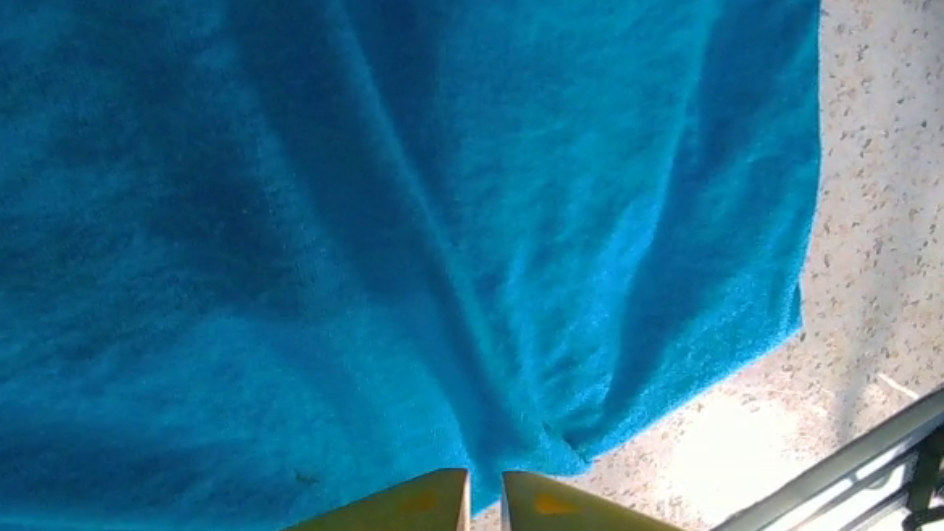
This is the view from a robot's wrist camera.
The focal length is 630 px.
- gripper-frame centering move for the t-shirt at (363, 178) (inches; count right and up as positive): -1.0, 1.2
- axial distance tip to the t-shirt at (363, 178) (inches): 2.3
